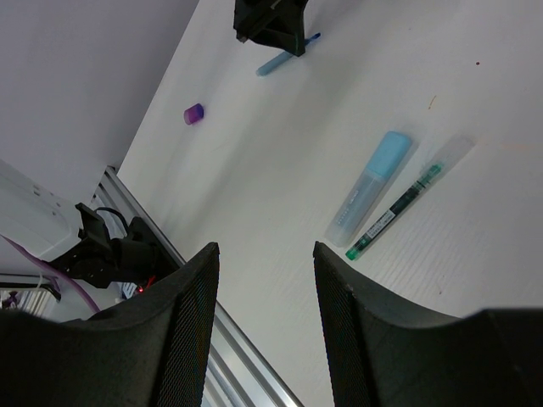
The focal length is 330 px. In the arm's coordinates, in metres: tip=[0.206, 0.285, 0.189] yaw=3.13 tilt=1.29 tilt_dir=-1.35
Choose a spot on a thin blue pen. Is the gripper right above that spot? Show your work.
Thin blue pen: pixel (283, 57)
Going straight down, the gripper lands at: (399, 282)
Error right in the image ≈ -0.103 m
Error up in the image ≈ 0.294 m
Image right, in the arm's axes = (cos(yaw), sin(yaw)) = (cos(3.13), sin(3.13)) = (-1.000, 0.012)
Image up, in the arm's axes = (-sin(yaw), cos(yaw)) = (-0.012, -1.000)
Move = error right × image right + error up × image up = -0.103 × (-1.000, 0.012) + 0.294 × (-0.012, -1.000) = (0.099, -0.295) m
Goal = tip + move = (0.206, 0.285) + (0.099, -0.295) = (0.305, -0.010) m
Distance to move = √(0.099² + (-0.295)²) = 0.311 m
Lined up (within 0.02 m)? 0.311 ≥ 0.02, so no
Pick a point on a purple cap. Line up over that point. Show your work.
Purple cap: pixel (193, 114)
Going straight down, the gripper lands at: (399, 282)
Error right in the image ≈ -0.280 m
Error up in the image ≈ 0.281 m
Image right, in the arm's axes = (cos(yaw), sin(yaw)) = (cos(3.13), sin(3.13)) = (-1.000, 0.012)
Image up, in the arm's axes = (-sin(yaw), cos(yaw)) = (-0.012, -1.000)
Move = error right × image right + error up × image up = -0.280 × (-1.000, 0.012) + 0.281 × (-0.012, -1.000) = (0.277, -0.284) m
Goal = tip + move = (0.206, 0.285) + (0.277, -0.284) = (0.483, 0.001) m
Distance to move = √(0.277² + (-0.284)²) = 0.397 m
Lined up already (within 0.02 m)? 0.397 ≥ 0.02, so no
